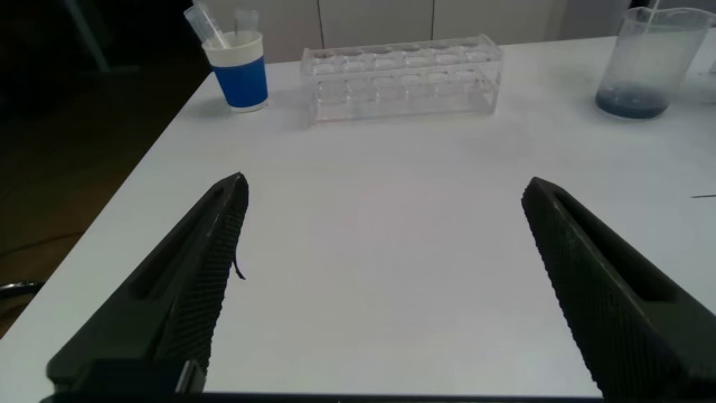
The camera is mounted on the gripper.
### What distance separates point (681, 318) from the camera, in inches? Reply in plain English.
Looking through the camera, point (681, 318) is about 2.7 in away.

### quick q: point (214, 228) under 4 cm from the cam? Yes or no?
No.

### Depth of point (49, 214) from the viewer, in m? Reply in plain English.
Looking through the camera, point (49, 214) is about 1.652 m away.

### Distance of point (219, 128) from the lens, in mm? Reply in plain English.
Relative to the camera, point (219, 128) sits at a depth of 480 mm.

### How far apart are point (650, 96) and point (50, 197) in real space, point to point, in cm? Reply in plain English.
In the real scene, point (650, 96) and point (50, 197) are separated by 225.5 cm, point to point.

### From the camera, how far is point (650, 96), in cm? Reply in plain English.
Along the camera's viewing axis, point (650, 96) is 39.9 cm out.

